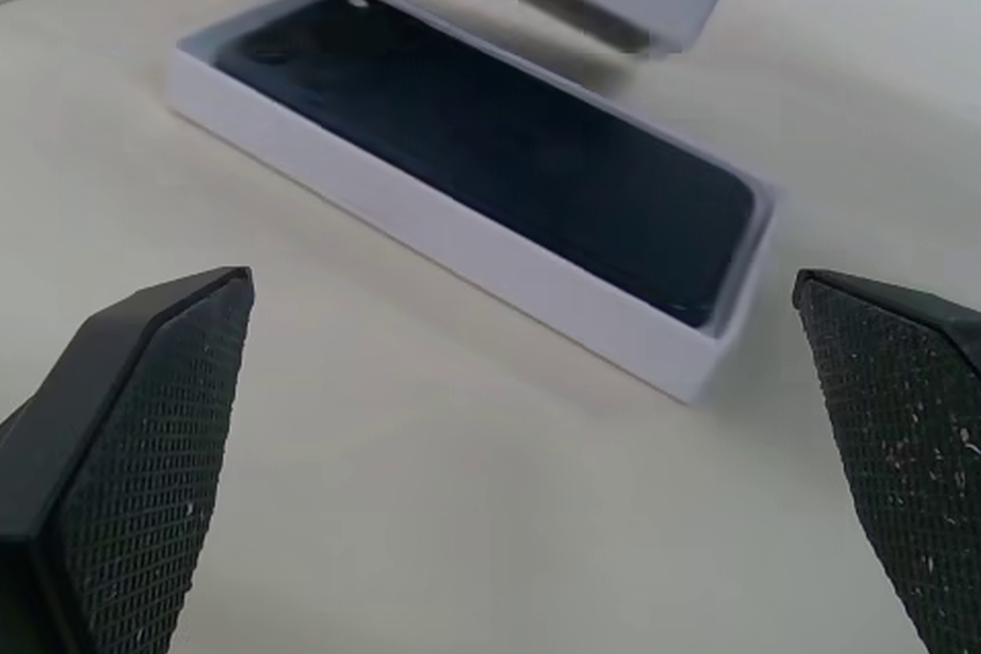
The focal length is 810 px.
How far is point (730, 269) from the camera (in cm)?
21.4
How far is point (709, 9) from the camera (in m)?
0.24
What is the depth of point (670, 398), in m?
0.21
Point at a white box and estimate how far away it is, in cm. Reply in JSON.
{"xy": [660, 349], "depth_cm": 19.8}
